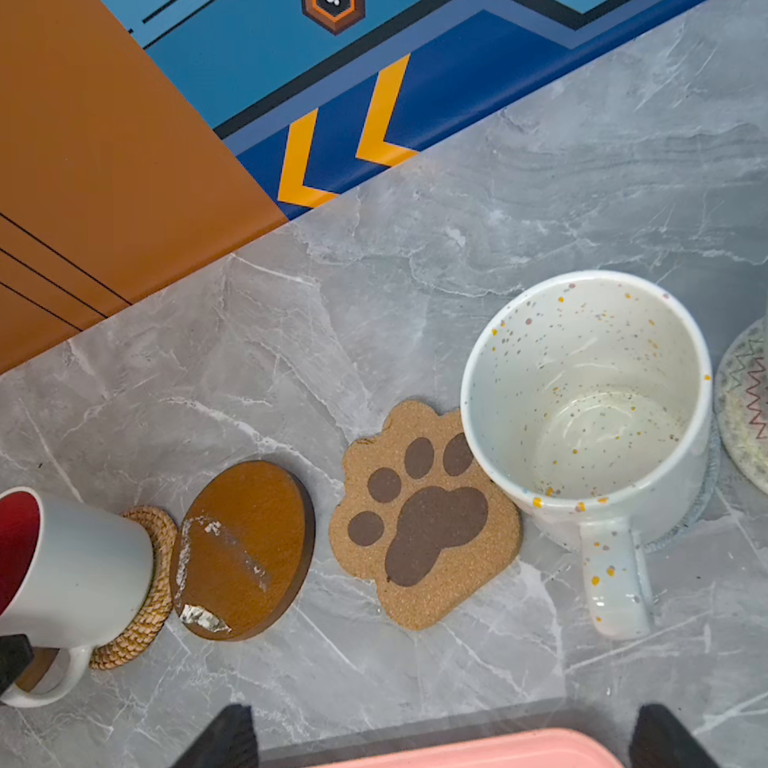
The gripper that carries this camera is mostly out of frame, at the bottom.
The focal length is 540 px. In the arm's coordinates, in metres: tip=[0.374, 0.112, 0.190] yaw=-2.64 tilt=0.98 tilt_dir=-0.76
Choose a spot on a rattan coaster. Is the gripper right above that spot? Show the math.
Rattan coaster: pixel (157, 595)
Spot straight below the gripper: (607, 712)
Error right in the image ≈ -0.289 m
Error up in the image ≈ 0.066 m
Image right, in the arm's axes = (cos(yaw), sin(yaw)) = (cos(-2.64), sin(-2.64)) = (-0.877, -0.481)
Image up, in the arm's axes = (-sin(yaw), cos(yaw)) = (0.481, -0.877)
Move = error right × image right + error up × image up = -0.289 × (-0.877, -0.481) + 0.066 × (0.481, -0.877) = (0.285, 0.081) m
New position = tip + move = (0.374, 0.112) + (0.285, 0.081) = (0.659, 0.193) m
Distance to move = √(0.285² + 0.081²) = 0.296 m
Lined up (within 0.02 m)? 0.296 ≥ 0.02, so no
